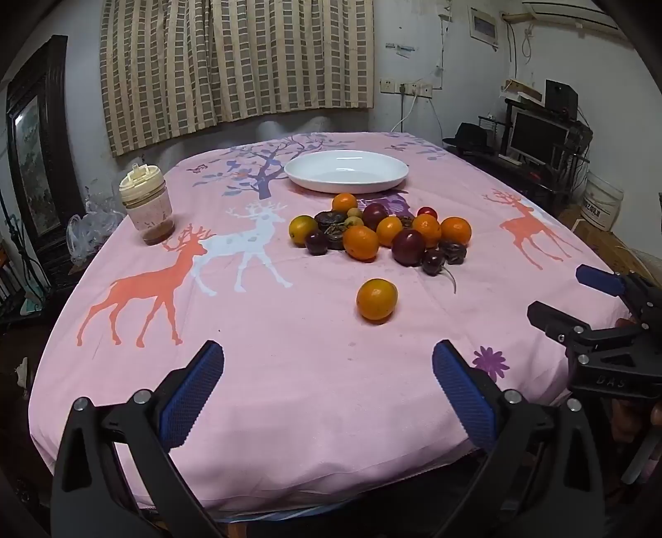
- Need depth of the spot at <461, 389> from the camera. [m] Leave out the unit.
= 0.079
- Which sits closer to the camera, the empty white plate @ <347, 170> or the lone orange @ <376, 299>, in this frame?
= lone orange
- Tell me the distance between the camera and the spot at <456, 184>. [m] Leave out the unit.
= 0.480
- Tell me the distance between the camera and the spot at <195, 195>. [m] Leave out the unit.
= 0.485
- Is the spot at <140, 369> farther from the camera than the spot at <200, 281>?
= No.
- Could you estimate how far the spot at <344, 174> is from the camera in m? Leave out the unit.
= 0.524
